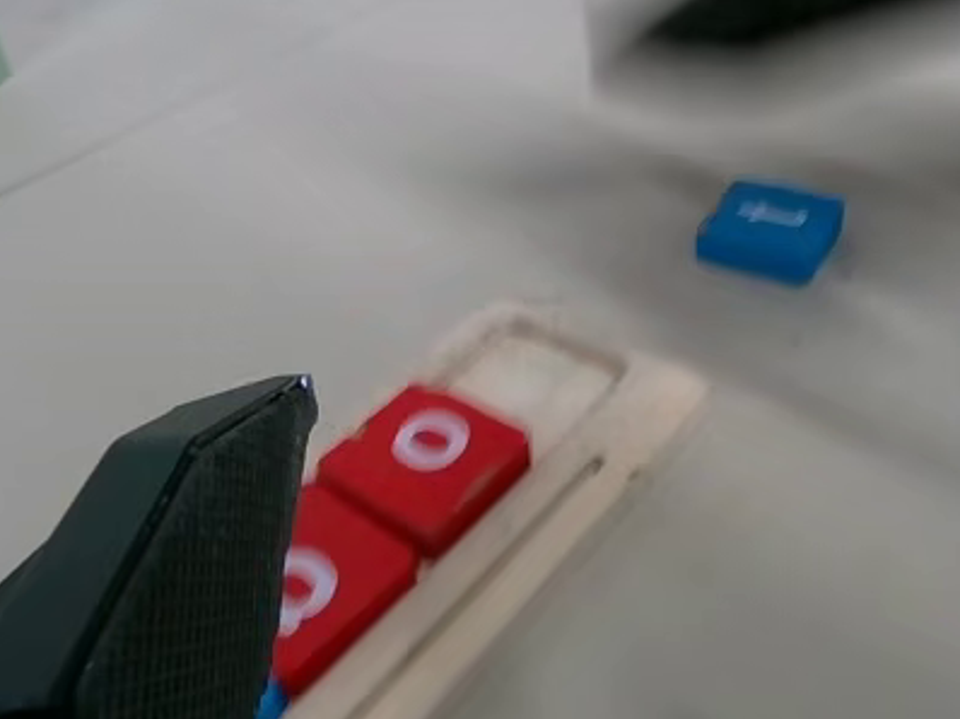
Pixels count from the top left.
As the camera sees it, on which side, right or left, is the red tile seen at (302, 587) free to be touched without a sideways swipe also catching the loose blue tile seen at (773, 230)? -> left
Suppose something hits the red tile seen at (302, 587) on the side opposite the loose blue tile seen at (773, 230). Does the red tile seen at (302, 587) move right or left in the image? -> right
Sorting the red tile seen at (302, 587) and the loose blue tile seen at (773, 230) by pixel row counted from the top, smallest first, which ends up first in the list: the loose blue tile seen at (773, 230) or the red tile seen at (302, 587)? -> the loose blue tile
